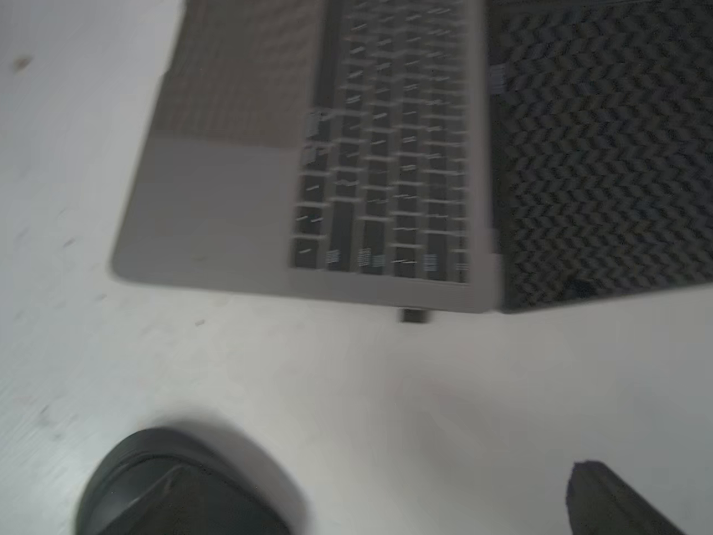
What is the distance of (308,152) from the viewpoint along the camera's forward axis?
21.8 cm

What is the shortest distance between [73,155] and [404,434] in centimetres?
23.7

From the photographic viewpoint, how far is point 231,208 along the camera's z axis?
0.207 m

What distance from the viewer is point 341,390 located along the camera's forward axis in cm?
19.4

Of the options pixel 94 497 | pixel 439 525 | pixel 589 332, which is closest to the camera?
pixel 94 497

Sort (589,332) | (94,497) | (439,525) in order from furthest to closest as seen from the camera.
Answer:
(589,332) → (439,525) → (94,497)

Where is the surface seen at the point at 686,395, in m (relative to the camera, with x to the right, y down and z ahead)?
(0.182, 0.066, 0.214)

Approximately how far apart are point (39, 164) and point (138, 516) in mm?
222

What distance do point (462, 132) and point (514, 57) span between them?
0.059 metres

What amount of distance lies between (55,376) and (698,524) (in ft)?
1.088

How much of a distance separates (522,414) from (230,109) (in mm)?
231

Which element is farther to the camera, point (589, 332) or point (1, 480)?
point (589, 332)

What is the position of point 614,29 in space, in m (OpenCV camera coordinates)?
(0.165, -0.144, 0.243)

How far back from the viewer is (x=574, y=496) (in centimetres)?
9.1

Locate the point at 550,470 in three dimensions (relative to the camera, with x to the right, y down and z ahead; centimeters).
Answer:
(9.9, 9.6, 19.6)

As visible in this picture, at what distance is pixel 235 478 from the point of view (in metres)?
0.177

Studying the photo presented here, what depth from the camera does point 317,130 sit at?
8.74 inches

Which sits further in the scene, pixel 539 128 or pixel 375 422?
pixel 539 128

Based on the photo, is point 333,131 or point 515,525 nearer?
point 515,525

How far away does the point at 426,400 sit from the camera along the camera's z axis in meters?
0.198

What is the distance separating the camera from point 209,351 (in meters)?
0.191

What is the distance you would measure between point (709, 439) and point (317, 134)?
0.877 feet

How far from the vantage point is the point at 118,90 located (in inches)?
8.81
